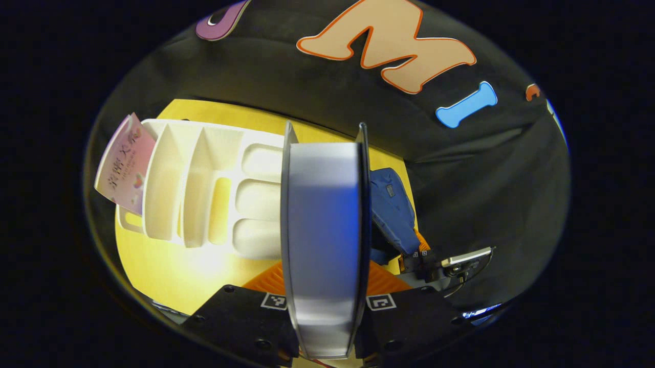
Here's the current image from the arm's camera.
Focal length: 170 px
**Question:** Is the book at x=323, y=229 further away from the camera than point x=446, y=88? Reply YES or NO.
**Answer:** NO

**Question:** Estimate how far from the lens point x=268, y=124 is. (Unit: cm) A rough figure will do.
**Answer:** roughly 49 cm

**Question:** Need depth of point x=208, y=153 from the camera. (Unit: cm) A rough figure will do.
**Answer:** roughly 28 cm

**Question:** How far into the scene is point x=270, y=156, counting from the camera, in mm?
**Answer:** roughly 277 mm

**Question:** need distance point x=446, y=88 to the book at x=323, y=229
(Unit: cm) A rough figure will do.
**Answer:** roughly 51 cm

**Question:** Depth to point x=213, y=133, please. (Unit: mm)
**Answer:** roughly 228 mm

